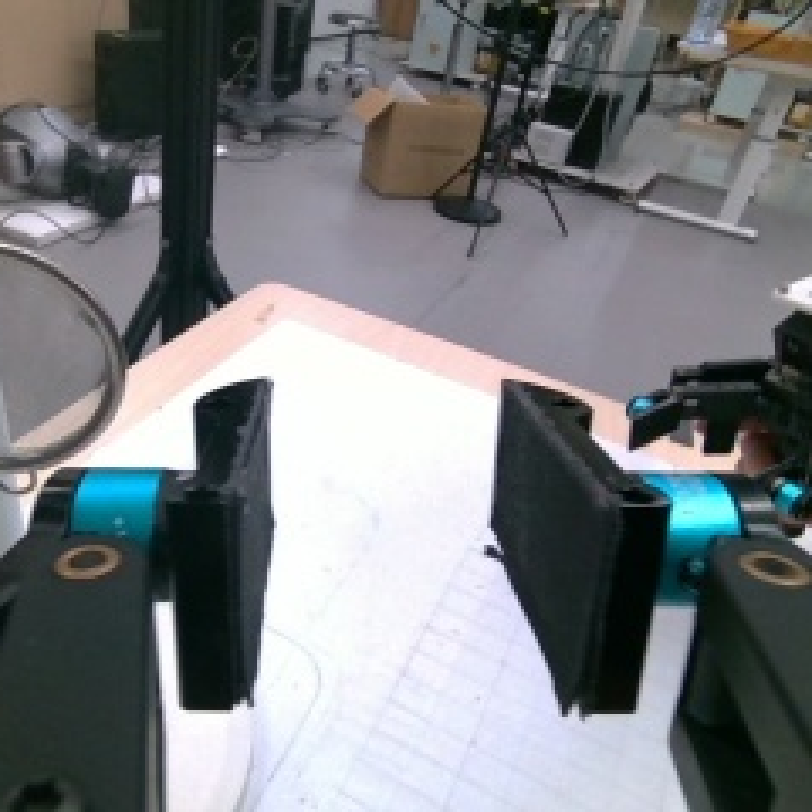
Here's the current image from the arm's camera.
Operator: What's the depth to the cardboard box @ <421, 133>?
[1] 1.11m
[2] 0.68m
[3] 2.90m
[4] 1.79m
Robot: 3
Operator: The cardboard box @ <421, 133> width?
[1] 0.44m
[2] 0.24m
[3] 0.81m
Robot: 1
